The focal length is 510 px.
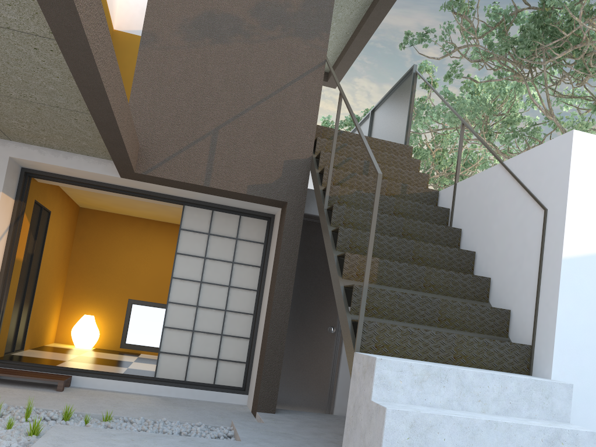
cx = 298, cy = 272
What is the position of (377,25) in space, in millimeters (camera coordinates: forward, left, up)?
(7010, -1084, 3358)

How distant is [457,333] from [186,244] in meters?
3.14

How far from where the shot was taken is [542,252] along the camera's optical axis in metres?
3.21

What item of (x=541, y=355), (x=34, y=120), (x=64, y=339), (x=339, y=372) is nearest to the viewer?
(x=541, y=355)

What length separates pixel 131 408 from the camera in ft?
14.2

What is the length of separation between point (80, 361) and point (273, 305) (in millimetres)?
2652

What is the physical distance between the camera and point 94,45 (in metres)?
2.48

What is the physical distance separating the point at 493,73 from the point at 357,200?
365 centimetres

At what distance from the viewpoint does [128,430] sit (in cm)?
360

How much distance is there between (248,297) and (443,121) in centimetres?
330

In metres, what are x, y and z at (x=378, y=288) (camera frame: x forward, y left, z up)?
(3.23, -0.50, -0.10)

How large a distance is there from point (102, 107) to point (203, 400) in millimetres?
3140

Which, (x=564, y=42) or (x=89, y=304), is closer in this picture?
(x=564, y=42)

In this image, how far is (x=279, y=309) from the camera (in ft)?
15.8

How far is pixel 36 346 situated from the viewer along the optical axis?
6643 mm

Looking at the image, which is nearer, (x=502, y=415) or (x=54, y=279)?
(x=502, y=415)

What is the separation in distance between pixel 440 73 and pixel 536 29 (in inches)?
537

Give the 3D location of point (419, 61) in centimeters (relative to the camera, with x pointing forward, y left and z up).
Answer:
(1796, -424, 734)

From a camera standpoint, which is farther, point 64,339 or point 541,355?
point 64,339

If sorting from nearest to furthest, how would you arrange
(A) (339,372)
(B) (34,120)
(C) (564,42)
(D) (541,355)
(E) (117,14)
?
(D) (541,355), (B) (34,120), (A) (339,372), (C) (564,42), (E) (117,14)

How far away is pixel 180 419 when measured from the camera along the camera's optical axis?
4183 millimetres

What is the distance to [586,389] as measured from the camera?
3016mm

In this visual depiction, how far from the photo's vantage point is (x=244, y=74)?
4.90 metres
